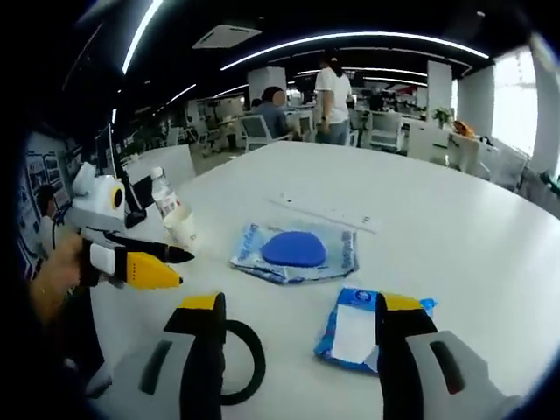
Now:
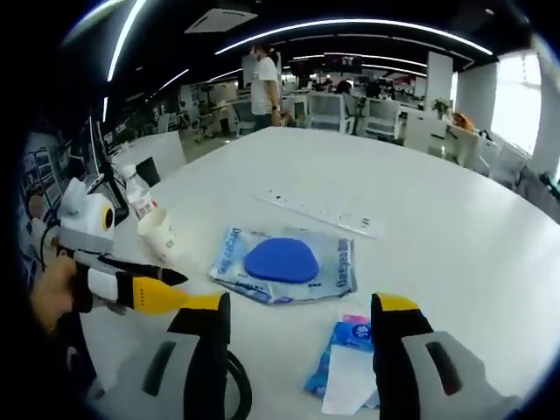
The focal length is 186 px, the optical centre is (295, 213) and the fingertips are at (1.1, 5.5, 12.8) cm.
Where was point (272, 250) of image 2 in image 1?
[286, 241]
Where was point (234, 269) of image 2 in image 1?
[252, 257]
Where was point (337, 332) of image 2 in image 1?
[342, 296]
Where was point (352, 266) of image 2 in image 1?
[354, 251]
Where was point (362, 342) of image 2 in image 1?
[363, 303]
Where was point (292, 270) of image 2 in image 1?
[303, 257]
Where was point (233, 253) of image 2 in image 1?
[251, 244]
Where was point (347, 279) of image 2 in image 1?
[350, 261]
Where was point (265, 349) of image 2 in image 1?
[278, 322]
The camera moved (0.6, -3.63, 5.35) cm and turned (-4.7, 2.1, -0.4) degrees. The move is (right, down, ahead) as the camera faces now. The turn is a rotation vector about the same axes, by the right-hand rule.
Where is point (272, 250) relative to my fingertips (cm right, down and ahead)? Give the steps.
Same point in image 1: (286, 241)
Lens distortion: too large to triangulate
Estimated depth ≈ 28.7 cm
Right of the camera ≈ -3.6 cm
Down from the camera ≈ 5.9 cm
Offset = (right, down, depth) − fingertips = (-3.6, 5.9, 28.7) − (1.1, 5.5, 12.8) = (-4.7, 0.4, 15.9) cm
Between the fingers? no
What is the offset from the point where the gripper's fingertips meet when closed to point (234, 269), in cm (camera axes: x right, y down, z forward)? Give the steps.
Same point in image 1: (252, 257)
Lens distortion: too large to triangulate
Estimated depth ≈ 26.5 cm
Right of the camera ≈ -9.4 cm
Down from the camera ≈ 8.7 cm
Offset = (right, down, depth) − fingertips = (-9.4, 8.7, 26.5) − (1.1, 5.5, 12.8) = (-10.5, 3.2, 13.7) cm
Between the fingers? no
